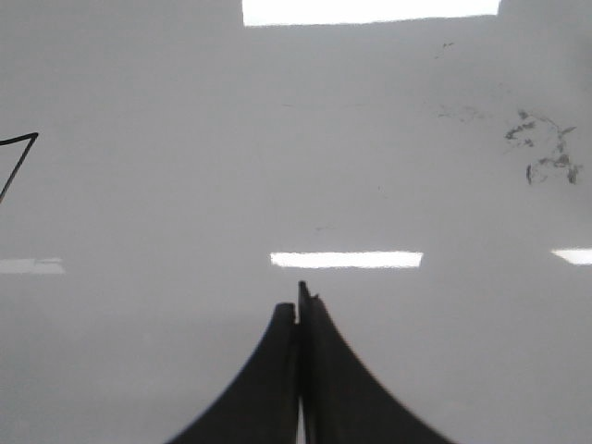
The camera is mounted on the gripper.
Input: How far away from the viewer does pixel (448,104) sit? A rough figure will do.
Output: 35cm.
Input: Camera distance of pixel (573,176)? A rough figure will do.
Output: 33cm.
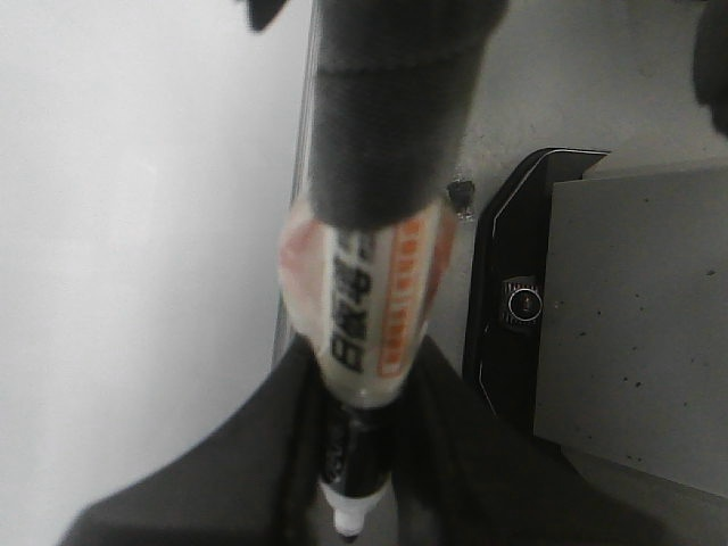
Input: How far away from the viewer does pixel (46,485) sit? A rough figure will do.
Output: 26cm.
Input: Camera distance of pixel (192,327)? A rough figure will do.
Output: 32cm.
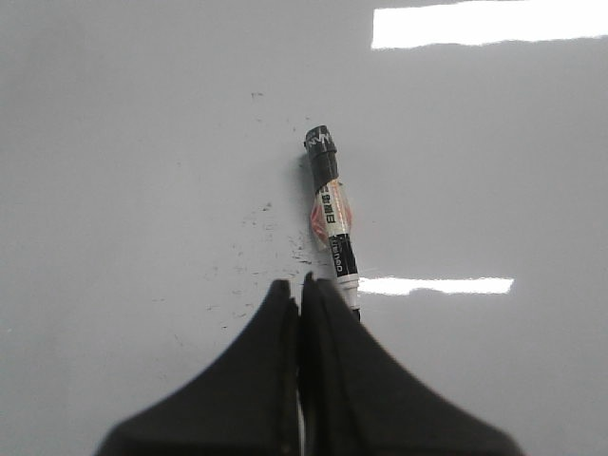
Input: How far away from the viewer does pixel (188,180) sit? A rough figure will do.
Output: 36cm.
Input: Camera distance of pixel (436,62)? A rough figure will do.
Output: 37cm.
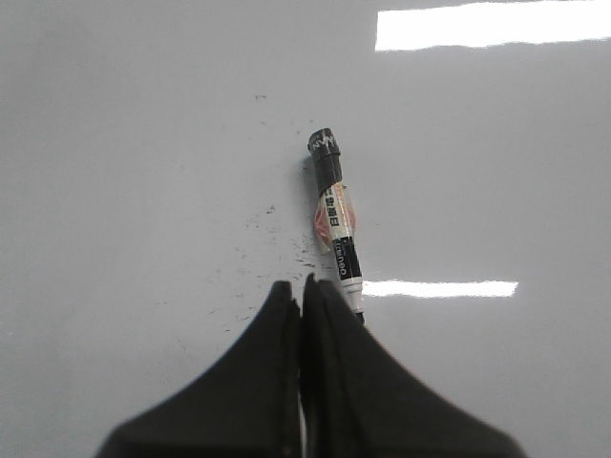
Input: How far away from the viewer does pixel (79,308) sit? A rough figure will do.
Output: 34cm.
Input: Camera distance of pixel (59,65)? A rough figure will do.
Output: 38cm.
